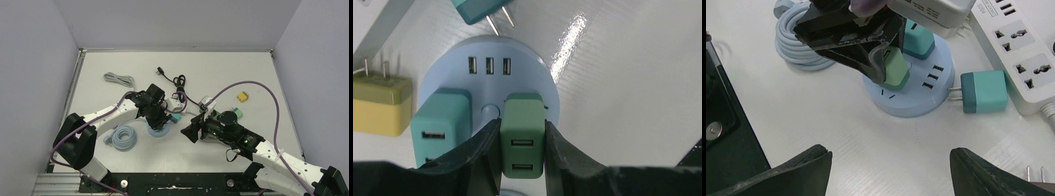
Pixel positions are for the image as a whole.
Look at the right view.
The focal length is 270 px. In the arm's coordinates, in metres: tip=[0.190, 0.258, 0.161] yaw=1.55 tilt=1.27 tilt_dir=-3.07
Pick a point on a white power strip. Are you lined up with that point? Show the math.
White power strip: pixel (1021, 58)
Going straight down, the gripper lands at: (931, 190)
Gap right in the image: about 0.104 m
Gap up in the image: about 0.127 m
Image right, in the arm's axes = (cos(yaw), sin(yaw)) = (cos(1.55), sin(1.55)) = (0.021, 1.000)
Image up, in the arm's axes = (-sin(yaw), cos(yaw)) = (-1.000, 0.021)
Move = gap right * image right + gap up * image up = 0.104 * (0.021, 1.000) + 0.127 * (-1.000, 0.021) = (-0.125, 0.107) m
New position = tip + move = (0.190, 0.258) + (-0.125, 0.107) = (0.065, 0.365) m
Distance to move = sqrt((-0.125)^2 + 0.107^2) = 0.165 m
Lined up (within 0.02 m)? 0.165 >= 0.02, so no
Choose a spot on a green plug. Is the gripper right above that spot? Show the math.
Green plug: pixel (896, 70)
Going straight down, the gripper lands at: (931, 190)
Gap right in the image: about -0.020 m
Gap up in the image: about 0.110 m
Image right, in the arm's axes = (cos(yaw), sin(yaw)) = (cos(1.55), sin(1.55)) = (0.021, 1.000)
Image up, in the arm's axes = (-sin(yaw), cos(yaw)) = (-1.000, 0.021)
Move = gap right * image right + gap up * image up = -0.020 * (0.021, 1.000) + 0.110 * (-1.000, 0.021) = (-0.110, -0.018) m
New position = tip + move = (0.190, 0.258) + (-0.110, -0.018) = (0.080, 0.240) m
Distance to move = sqrt((-0.110)^2 + (-0.018)^2) = 0.111 m
Lined up (within 0.02 m)? 0.111 >= 0.02, so no
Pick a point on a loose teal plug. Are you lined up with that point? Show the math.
Loose teal plug: pixel (984, 91)
Going straight down, the gripper lands at: (931, 190)
Gap right in the image: about 0.064 m
Gap up in the image: about 0.095 m
Image right, in the arm's axes = (cos(yaw), sin(yaw)) = (cos(1.55), sin(1.55)) = (0.021, 1.000)
Image up, in the arm's axes = (-sin(yaw), cos(yaw)) = (-1.000, 0.021)
Move = gap right * image right + gap up * image up = 0.064 * (0.021, 1.000) + 0.095 * (-1.000, 0.021) = (-0.094, 0.066) m
New position = tip + move = (0.190, 0.258) + (-0.094, 0.066) = (0.096, 0.324) m
Distance to move = sqrt((-0.094)^2 + 0.066^2) = 0.115 m
Lined up (within 0.02 m)? 0.115 >= 0.02, so no
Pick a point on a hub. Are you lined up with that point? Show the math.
Hub: pixel (913, 96)
Going straight down, the gripper lands at: (931, 190)
Gap right in the image: about -0.011 m
Gap up in the image: about 0.099 m
Image right, in the arm's axes = (cos(yaw), sin(yaw)) = (cos(1.55), sin(1.55)) = (0.021, 1.000)
Image up, in the arm's axes = (-sin(yaw), cos(yaw)) = (-1.000, 0.021)
Move = gap right * image right + gap up * image up = -0.011 * (0.021, 1.000) + 0.099 * (-1.000, 0.021) = (-0.099, -0.009) m
New position = tip + move = (0.190, 0.258) + (-0.099, -0.009) = (0.091, 0.249) m
Distance to move = sqrt((-0.099)^2 + (-0.009)^2) = 0.099 m
Lined up (within 0.02 m)? 0.099 >= 0.02, so no
